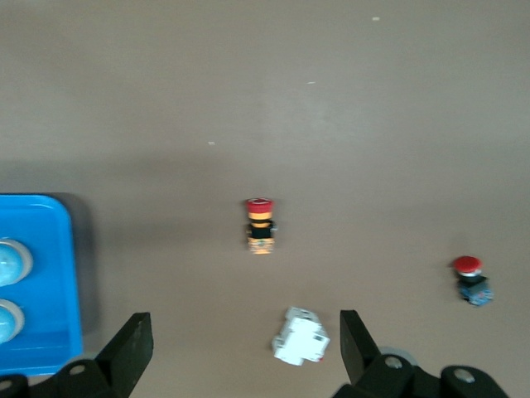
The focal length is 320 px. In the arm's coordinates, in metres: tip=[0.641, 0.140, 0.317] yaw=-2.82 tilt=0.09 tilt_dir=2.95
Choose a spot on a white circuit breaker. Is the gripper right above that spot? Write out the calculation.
White circuit breaker: at (302, 340)
Where the gripper would land: (239, 205)
Offset right in the picture ≈ 0.091 m
Offset up in the picture ≈ -0.208 m
Picture right, in the arm's axes = (cos(yaw), sin(yaw)) = (cos(-2.82), sin(-2.82)) = (-0.949, -0.316)
Picture up, in the arm's axes = (-sin(yaw), cos(yaw)) = (0.316, -0.949)
Move = offset right * picture right + offset up * picture up = 0.091 * (-0.949, -0.316) + (-0.208) * (0.316, -0.949) = (-0.152, 0.169) m
Goal = tip + move = (0.641, 0.140) + (-0.152, 0.169) = (0.489, 0.309) m
Distance to move = sqrt((-0.152)^2 + 0.169^2) = 0.227 m
Lined up (within 0.02 m)? 0.227 >= 0.02, so no
